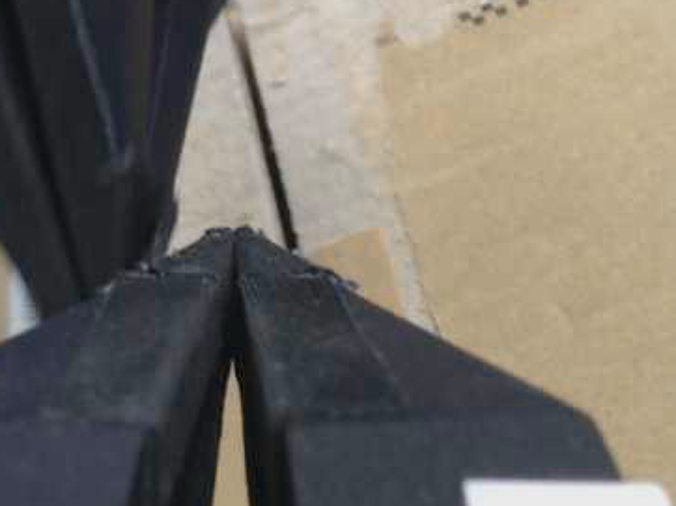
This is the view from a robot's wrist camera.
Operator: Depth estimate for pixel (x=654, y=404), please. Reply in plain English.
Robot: In this image, the depth of pixel (x=654, y=404) is roughly 196 mm.
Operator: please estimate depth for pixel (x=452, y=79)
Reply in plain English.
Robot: The distance between the lens and pixel (x=452, y=79) is 245 mm.
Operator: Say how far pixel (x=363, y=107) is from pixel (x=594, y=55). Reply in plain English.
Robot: From pixel (x=363, y=107) to pixel (x=594, y=55) it is 47 mm.
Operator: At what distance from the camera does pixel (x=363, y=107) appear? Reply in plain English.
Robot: From the viewpoint of this photo, pixel (x=363, y=107) is 249 mm away.
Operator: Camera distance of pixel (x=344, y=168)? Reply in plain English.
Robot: Pixel (x=344, y=168) sits 244 mm from the camera.
